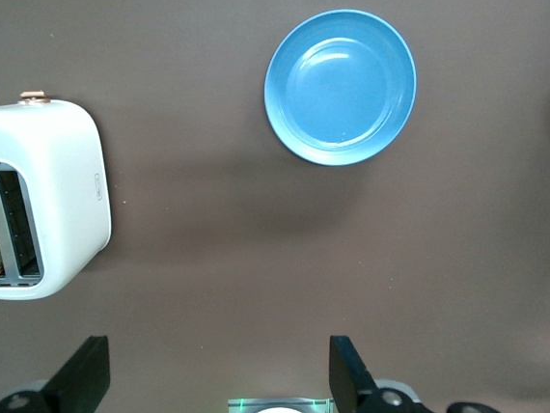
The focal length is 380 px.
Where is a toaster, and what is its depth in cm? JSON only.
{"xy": [32, 150], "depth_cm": 38.9}
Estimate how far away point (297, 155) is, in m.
0.521
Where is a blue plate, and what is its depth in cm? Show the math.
Pixel: (341, 82)
Edges: (340, 10), (340, 164)
Apparent size = 164 - 10 = 154 px
True size: about 19.7 cm
Distance from the camera = focal length * true size / apparent size = 380 * 19.7 / 154 = 48.6 cm
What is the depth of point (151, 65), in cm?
50.9
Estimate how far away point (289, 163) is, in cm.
54.7
